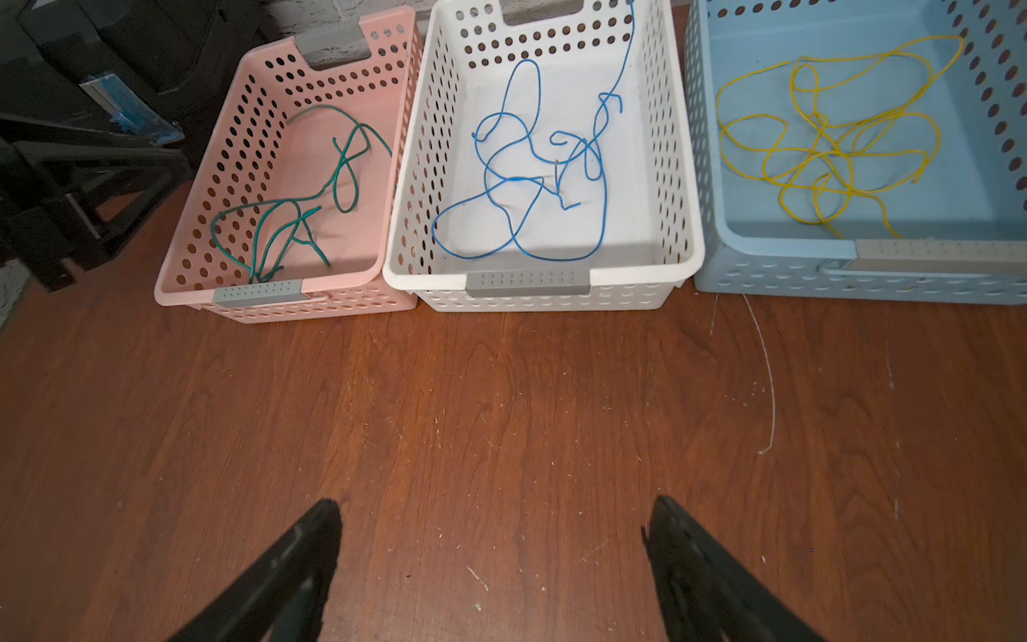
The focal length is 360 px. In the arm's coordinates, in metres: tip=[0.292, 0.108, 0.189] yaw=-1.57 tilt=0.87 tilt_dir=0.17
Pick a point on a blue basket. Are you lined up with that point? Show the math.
Blue basket: pixel (779, 284)
Spot straight below the gripper: (548, 492)
Offset right in the image ≈ 0.163 m
Offset up in the image ≈ 0.121 m
Image right, in the arm's axes = (cos(yaw), sin(yaw)) = (cos(-1.57), sin(-1.57)) = (0.001, -1.000)
Image up, in the arm's axes = (-sin(yaw), cos(yaw)) = (1.000, 0.001)
Move = offset right × image right + offset up × image up = 0.163 × (0.001, -1.000) + 0.121 × (1.000, 0.001) = (0.121, -0.163) m
New position = tip + move = (0.292, 0.108) + (0.121, -0.163) = (0.413, -0.055) m
Length of the move = √(0.121² + (-0.163)²) = 0.203 m
Lined up (within 0.02 m)? 0.203 ≥ 0.02, so no
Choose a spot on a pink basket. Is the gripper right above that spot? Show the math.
Pink basket: pixel (332, 308)
Spot straight below the gripper: (548, 492)
Offset right in the image ≈ -0.185 m
Offset up in the image ≈ 0.139 m
Image right, in the arm's axes = (cos(yaw), sin(yaw)) = (cos(-1.57), sin(-1.57)) = (0.001, -1.000)
Image up, in the arm's axes = (-sin(yaw), cos(yaw)) = (1.000, 0.001)
Move = offset right × image right + offset up × image up = -0.185 × (0.001, -1.000) + 0.139 × (1.000, 0.001) = (0.139, 0.185) m
New position = tip + move = (0.292, 0.108) + (0.139, 0.185) = (0.431, 0.293) m
Length of the move = √(0.139² + 0.185²) = 0.231 m
Lined up (within 0.02 m)? 0.231 ≥ 0.02, so no
